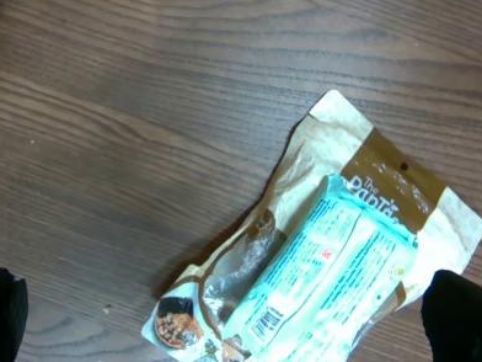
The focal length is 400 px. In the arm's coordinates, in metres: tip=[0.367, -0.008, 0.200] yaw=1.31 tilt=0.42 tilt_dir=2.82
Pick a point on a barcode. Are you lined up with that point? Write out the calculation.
Barcode: pixel (267, 323)
Spot straight below the gripper: (201, 185)
Offset right in the picture: about 0.043 m
Offset up in the picture: about -0.082 m
Picture right, in the arm's axes = (cos(yaw), sin(yaw)) = (cos(1.31), sin(1.31)) = (0.258, 0.966)
Picture up, in the arm's axes = (-sin(yaw), cos(yaw)) = (-0.966, 0.258)
Move = offset right * picture right + offset up * picture up = 0.043 * (0.258, 0.966) + (-0.082) * (-0.966, 0.258) = (0.090, 0.020) m
Goal = tip + move = (0.367, -0.008) + (0.090, 0.020) = (0.457, 0.012) m
Length of the move = sqrt(0.090^2 + 0.020^2) = 0.092 m
Lined up (within 0.02 m)? 0.092 >= 0.02, so no
